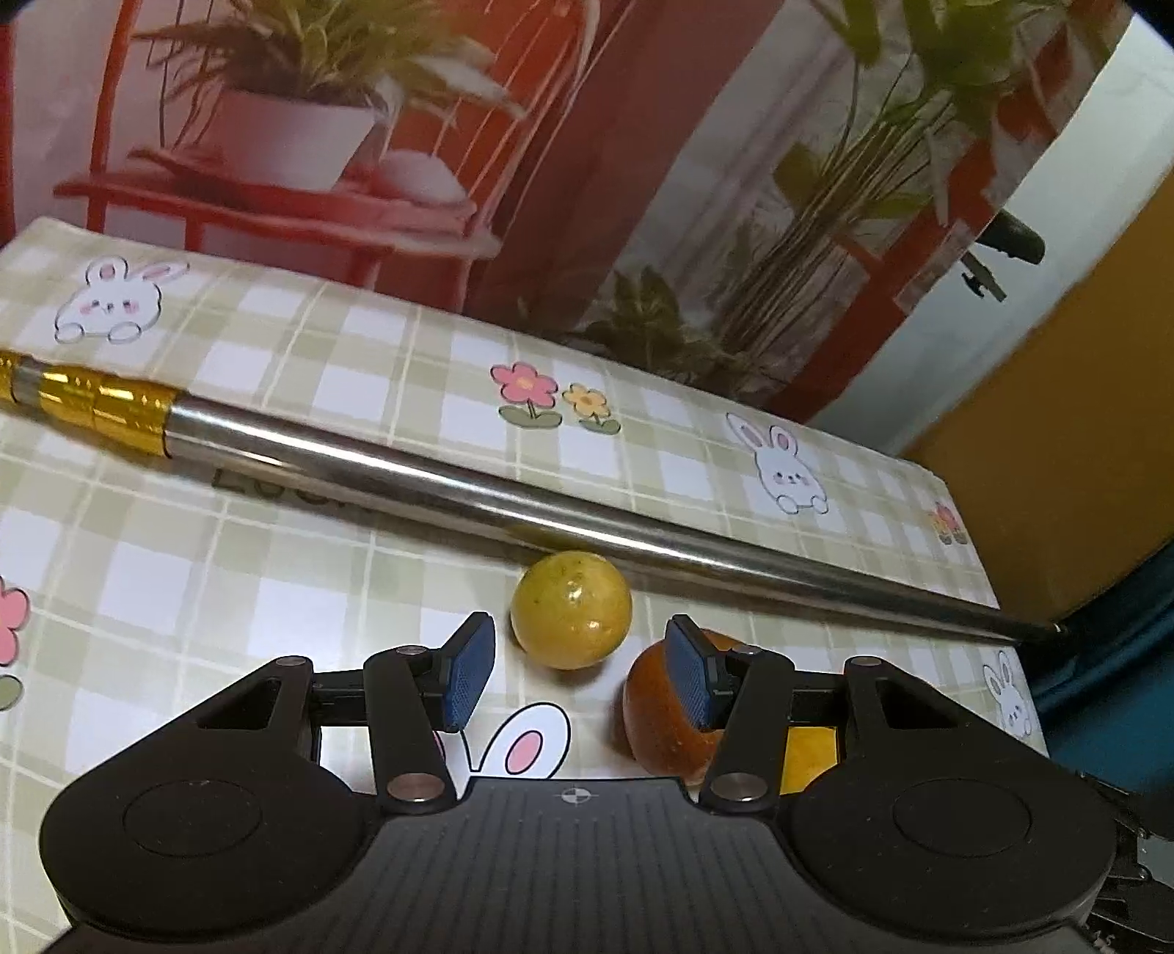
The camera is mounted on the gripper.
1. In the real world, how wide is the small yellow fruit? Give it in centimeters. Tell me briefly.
4.6 centimetres wide.
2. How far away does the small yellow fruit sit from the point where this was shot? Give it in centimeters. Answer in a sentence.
The camera is 18.9 centimetres from the small yellow fruit.
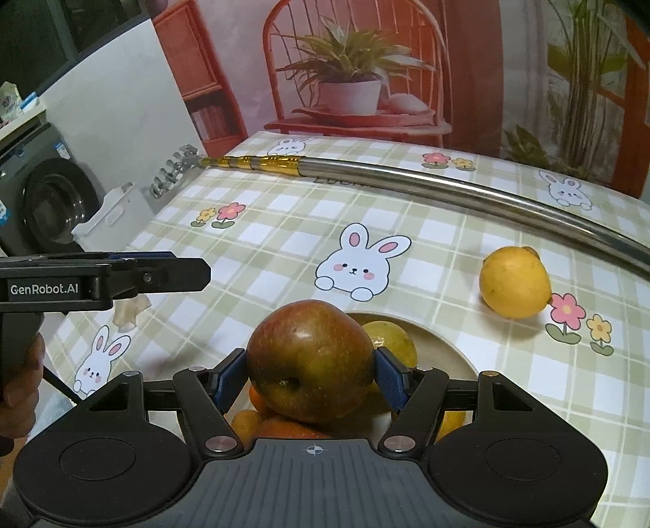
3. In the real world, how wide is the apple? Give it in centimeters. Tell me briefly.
5.3 centimetres wide.
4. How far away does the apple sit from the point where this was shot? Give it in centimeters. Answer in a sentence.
The camera is 11.1 centimetres from the apple.
